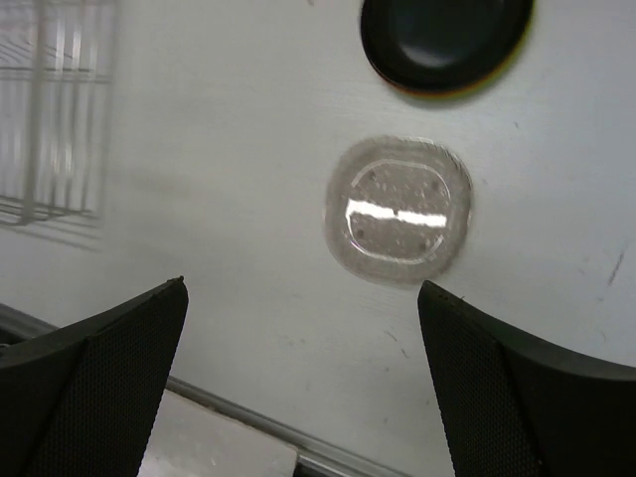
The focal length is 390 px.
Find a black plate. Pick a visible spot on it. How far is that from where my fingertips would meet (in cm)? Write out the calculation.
Where the fingertips would meet: at (301, 287), depth: about 14.9 cm
Black plate: at (433, 47), depth: about 36.3 cm
Forward = object depth - fingertip depth = 36.3 - 14.9 = 21.4 cm
Right of the fingertips: about 11.5 cm
Down from the fingertips: about -20.2 cm
Distance = sqrt(forward^2 + right^2 + down^2) = sqrt(21.4^2 + 11.5^2 + (-20.2)^2) = 31.6 cm
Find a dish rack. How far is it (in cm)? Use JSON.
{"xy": [56, 42], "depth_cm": 57.3}
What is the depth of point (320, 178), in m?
0.431
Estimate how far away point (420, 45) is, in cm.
36.7
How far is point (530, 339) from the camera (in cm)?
8.8
